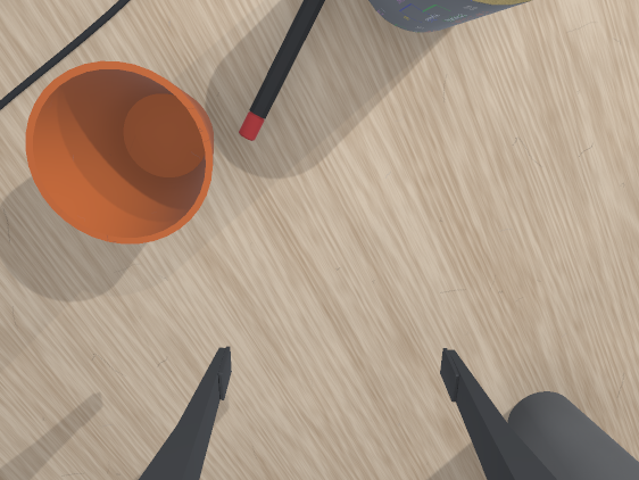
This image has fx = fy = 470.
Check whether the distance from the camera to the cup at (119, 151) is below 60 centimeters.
yes
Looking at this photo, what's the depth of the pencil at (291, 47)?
25.1 centimeters
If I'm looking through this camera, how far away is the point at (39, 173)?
19.6 centimeters
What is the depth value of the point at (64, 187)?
20.9 centimeters
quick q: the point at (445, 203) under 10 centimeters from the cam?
no
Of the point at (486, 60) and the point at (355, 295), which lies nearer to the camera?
the point at (486, 60)
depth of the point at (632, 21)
26.7 centimeters
